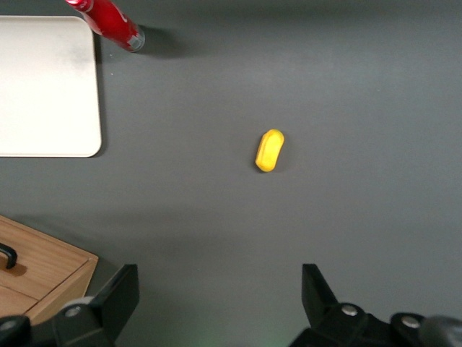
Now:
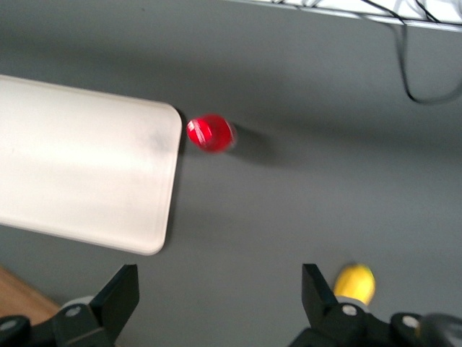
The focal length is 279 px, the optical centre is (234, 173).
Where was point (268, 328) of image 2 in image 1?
[206, 205]
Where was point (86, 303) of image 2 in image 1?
on the gripper
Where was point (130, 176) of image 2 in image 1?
[58, 91]
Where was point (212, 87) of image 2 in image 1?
out of view
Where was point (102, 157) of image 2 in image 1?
[29, 78]
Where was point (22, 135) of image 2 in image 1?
out of view
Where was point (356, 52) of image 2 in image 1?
out of view
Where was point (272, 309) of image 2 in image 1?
[206, 187]
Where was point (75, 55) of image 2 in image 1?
out of view
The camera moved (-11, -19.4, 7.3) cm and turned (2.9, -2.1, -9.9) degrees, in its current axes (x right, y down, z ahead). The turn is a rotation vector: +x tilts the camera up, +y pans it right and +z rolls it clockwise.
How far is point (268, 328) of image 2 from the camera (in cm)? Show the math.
In image 1: (206, 205)
Lens distortion: small
Without the rotation = (206, 205) rotated by (-2.9, 2.1, 9.9) degrees = (210, 215)
Shift in y = 215 − 328 = -113 px
Pixels from centre = 215 − 173 = 42 px
Depth = (focal length × move down − pixels from centre × move ahead) ÷ shift = (279 × (-19.4) − 42 × 7.3) ÷ (-113) = (-5412.6 − 306.6) ÷ (-113) = -5719.2 ÷ (-113) = 50.6 cm
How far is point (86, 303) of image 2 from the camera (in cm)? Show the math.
In image 1: it moves with the camera, so can't triangulate
Depth by eye ≈ 10.8 cm
